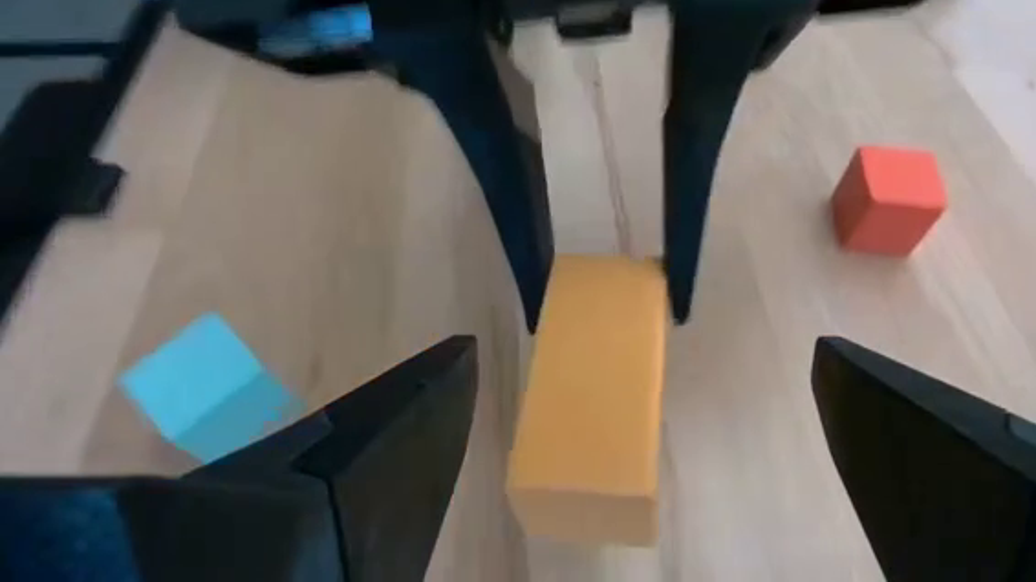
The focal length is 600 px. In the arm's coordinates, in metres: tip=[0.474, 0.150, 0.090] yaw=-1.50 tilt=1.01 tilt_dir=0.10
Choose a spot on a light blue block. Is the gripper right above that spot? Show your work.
Light blue block: at (202, 387)
Spot straight below the gripper: (643, 395)
Offset right in the image ≈ -0.126 m
Offset up in the image ≈ 0.022 m
Image right, in the arm's axes = (cos(yaw), sin(yaw)) = (cos(-1.50), sin(-1.50)) = (0.071, -0.997)
Image up, in the arm's axes = (-sin(yaw), cos(yaw)) = (0.997, 0.071)
Move = offset right × image right + offset up × image up = -0.126 × (0.071, -0.997) + 0.022 × (0.997, 0.071) = (0.013, 0.127) m
Target = tip + move = (0.474, 0.150) + (0.013, 0.127) = (0.487, 0.277) m
Distance to move = √(0.013² + 0.127²) = 0.128 m
Lined up (within 0.02 m)? 0.128 ≥ 0.02, so no
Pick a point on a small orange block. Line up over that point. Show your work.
Small orange block: at (888, 204)
Spot straight below the gripper: (643, 395)
Offset right in the image ≈ 0.097 m
Offset up in the image ≈ 0.096 m
Image right, in the arm's axes = (cos(yaw), sin(yaw)) = (cos(-1.50), sin(-1.50)) = (0.071, -0.997)
Image up, in the arm's axes = (-sin(yaw), cos(yaw)) = (0.997, 0.071)
Move = offset right × image right + offset up × image up = 0.097 × (0.071, -0.997) + 0.096 × (0.997, 0.071) = (0.103, -0.090) m
Target = tip + move = (0.474, 0.150) + (0.103, -0.090) = (0.577, 0.060) m
Distance to move = √(0.103² + (-0.090)²) = 0.137 m
Lined up before moving (within 0.02 m)? 0.137 ≥ 0.02, so no
